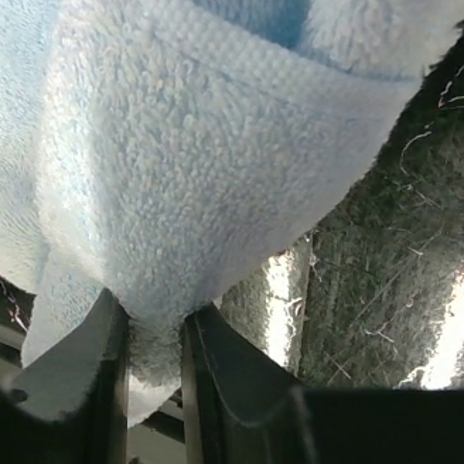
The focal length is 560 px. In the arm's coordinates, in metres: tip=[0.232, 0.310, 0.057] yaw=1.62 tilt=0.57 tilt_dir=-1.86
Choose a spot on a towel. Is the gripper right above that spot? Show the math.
Towel: at (193, 55)
Spot straight below the gripper: (232, 200)
Error right in the image ≈ 0.014 m, after correcting for the viewing angle (in raw pixels, the point is left of the landing spot)
Error up in the image ≈ 0.073 m
Image right, in the arm's axes = (cos(yaw), sin(yaw)) = (cos(1.62), sin(1.62)) = (-0.049, 0.999)
Image up, in the arm's axes = (-sin(yaw), cos(yaw)) = (-0.999, -0.049)
Move = error right × image right + error up × image up = 0.014 × (-0.049, 0.999) + 0.073 × (-0.999, -0.049) = (-0.074, 0.010) m
New position = tip + move = (0.232, 0.310) + (-0.074, 0.010) = (0.158, 0.320) m
Length of the move = √((-0.074)² + 0.010²) = 0.075 m
Lined up (within 0.02 m)? 0.075 ≥ 0.02, so no
